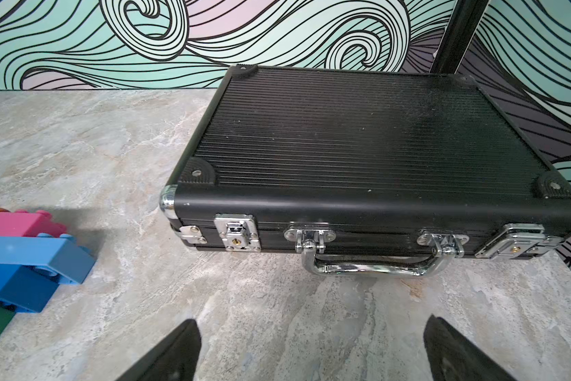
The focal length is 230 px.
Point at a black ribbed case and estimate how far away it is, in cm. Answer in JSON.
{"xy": [363, 146], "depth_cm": 19.7}
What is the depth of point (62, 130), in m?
0.292
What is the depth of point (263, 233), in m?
0.169
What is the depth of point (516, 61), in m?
0.311
